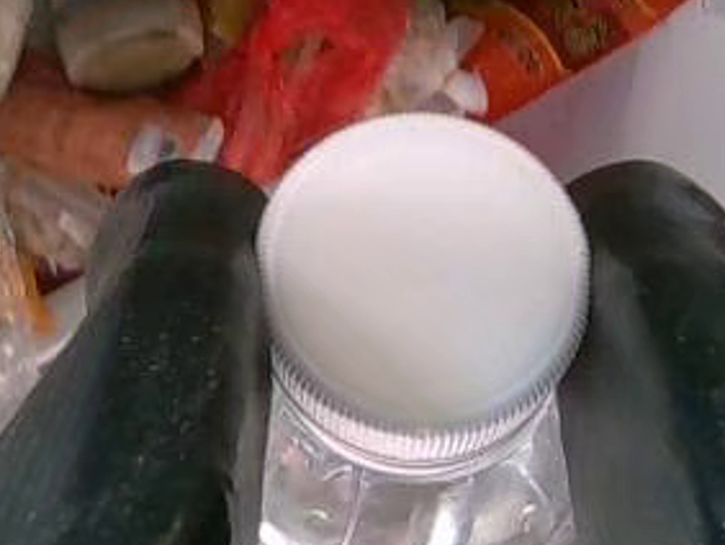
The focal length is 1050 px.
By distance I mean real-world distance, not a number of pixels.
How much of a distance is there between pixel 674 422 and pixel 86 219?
44.4cm

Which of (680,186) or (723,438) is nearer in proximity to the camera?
(723,438)

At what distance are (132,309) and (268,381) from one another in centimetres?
1.4

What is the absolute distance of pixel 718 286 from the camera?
76mm

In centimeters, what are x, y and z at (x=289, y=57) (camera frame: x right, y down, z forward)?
(-3.7, -10.9, 52.1)

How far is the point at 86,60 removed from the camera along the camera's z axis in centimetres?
49.6

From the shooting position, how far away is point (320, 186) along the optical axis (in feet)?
0.30

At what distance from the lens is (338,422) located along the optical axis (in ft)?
0.28

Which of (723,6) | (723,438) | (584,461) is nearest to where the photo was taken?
(723,438)

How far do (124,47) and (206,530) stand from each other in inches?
18.45

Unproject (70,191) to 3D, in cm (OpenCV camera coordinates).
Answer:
(-13.7, -3.8, 48.8)

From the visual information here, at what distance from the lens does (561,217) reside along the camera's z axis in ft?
0.29

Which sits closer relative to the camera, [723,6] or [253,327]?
[253,327]

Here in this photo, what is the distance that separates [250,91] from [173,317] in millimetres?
464

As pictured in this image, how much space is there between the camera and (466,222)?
88mm

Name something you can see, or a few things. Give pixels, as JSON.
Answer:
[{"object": "white-capped clear jar", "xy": [417, 340]}]

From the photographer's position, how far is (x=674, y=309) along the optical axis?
0.07 m

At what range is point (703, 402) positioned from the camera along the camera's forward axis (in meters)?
0.07
